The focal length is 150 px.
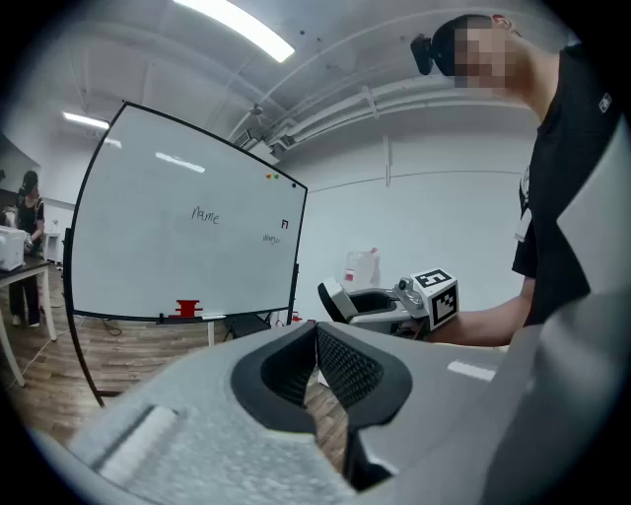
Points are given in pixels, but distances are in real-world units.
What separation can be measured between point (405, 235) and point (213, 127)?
3.836 metres

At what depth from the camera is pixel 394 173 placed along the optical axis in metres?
1.422

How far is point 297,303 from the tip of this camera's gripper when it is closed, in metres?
1.871

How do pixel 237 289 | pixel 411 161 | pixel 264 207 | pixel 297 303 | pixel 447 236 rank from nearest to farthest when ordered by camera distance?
pixel 237 289 → pixel 264 207 → pixel 447 236 → pixel 411 161 → pixel 297 303

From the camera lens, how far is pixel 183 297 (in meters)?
0.517

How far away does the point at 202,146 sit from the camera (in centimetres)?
52.8

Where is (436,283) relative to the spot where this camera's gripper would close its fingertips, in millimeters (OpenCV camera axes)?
(183, 0, 88)

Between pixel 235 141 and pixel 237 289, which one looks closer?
pixel 237 289

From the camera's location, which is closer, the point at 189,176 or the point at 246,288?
the point at 189,176

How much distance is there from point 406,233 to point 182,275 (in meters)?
1.640

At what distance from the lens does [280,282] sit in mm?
951

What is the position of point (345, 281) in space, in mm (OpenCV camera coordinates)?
(256, 277, 1297)

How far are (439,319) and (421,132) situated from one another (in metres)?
2.134

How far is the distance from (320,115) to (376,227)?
156.5 cm

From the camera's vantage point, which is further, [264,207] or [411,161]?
[411,161]

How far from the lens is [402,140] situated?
1.399 meters

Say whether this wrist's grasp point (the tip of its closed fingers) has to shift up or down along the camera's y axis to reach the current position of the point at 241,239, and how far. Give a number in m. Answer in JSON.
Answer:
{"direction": "up", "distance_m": 0.114}

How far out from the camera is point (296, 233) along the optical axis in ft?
3.443

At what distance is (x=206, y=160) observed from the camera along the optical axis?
0.557m

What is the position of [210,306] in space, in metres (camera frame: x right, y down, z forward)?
(-0.518, 0.272, 0.611)

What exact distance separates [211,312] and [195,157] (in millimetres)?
751

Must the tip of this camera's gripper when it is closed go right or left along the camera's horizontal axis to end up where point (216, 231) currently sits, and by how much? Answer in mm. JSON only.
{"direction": "left", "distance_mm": 492}

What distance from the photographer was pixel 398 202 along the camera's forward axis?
53.44 inches

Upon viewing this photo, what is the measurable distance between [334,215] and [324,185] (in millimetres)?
514

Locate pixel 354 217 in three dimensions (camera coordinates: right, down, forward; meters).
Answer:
(0.421, -0.372, 1.618)

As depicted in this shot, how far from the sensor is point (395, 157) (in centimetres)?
143.2

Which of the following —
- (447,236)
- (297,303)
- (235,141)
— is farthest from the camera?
(235,141)
